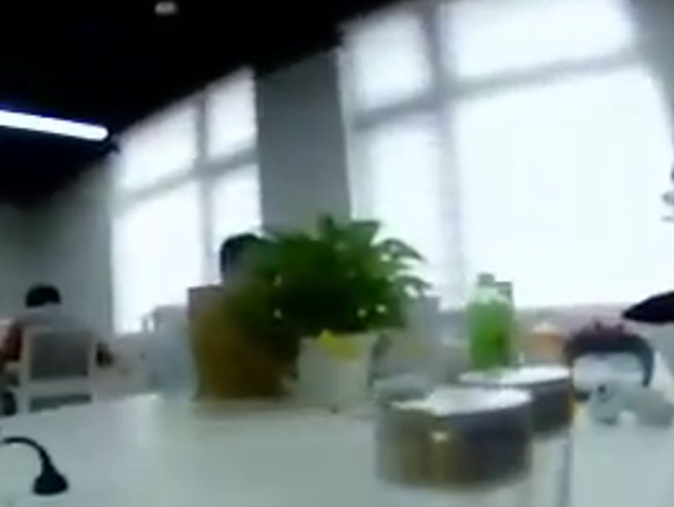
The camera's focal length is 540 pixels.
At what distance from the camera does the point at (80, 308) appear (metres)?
4.430 metres
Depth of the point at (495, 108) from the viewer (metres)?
2.573 metres
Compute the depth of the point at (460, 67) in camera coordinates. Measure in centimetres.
268.7 centimetres
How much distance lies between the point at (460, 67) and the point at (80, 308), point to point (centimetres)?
372.9 centimetres
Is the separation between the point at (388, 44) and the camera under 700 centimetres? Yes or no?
Yes
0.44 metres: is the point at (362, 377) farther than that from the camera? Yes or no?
Yes
